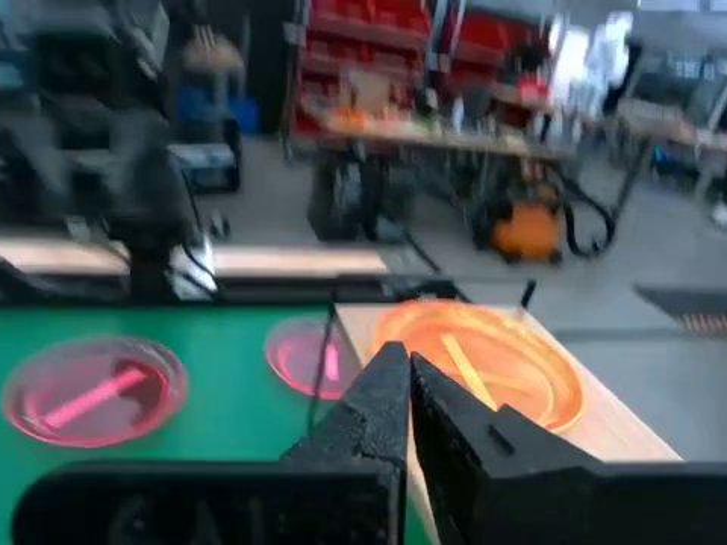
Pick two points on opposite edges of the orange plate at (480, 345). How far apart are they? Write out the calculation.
Real span ≈ 15.1 cm
Edges: (391, 310), (582, 400)
Span in the image = √((582 - 391)² + (400 - 310)²) = 211 px
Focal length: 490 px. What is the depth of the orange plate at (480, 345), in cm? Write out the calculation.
Distance = focal length × real span / span in the image = 490 × 15.1 / 211 = 35.1 cm
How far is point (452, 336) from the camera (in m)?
0.384
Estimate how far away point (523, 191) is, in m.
3.085
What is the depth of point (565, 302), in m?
2.750
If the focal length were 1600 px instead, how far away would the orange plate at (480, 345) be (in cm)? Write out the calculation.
Distance = focal length × real span / span in the image = 1600 × 15.1 / 211 = 114.5 cm
